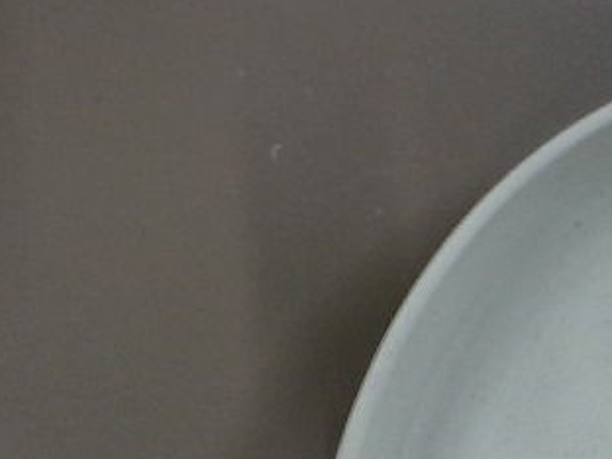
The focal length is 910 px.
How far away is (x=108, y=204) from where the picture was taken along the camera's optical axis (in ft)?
0.57

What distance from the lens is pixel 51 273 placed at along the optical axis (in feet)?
0.56

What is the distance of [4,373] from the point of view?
0.17 meters

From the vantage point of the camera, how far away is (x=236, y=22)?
0.581 feet

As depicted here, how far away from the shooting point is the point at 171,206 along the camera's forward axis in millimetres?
175

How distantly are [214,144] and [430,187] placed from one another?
0.04 metres

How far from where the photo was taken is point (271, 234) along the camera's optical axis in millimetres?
178

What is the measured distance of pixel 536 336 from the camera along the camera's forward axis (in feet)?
0.60

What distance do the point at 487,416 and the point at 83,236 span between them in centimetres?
8.5

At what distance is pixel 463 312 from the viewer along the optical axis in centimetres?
17.4

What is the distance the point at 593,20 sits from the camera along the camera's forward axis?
7.49 inches

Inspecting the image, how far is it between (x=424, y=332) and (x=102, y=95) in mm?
75

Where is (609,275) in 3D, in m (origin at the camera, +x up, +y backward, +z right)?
(-0.009, -0.184, 0.059)

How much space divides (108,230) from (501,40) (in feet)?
0.29

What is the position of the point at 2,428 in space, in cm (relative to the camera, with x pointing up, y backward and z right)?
(-3.7, -16.9, -5.6)

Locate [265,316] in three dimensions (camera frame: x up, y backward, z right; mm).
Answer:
(-17, -178, -8)
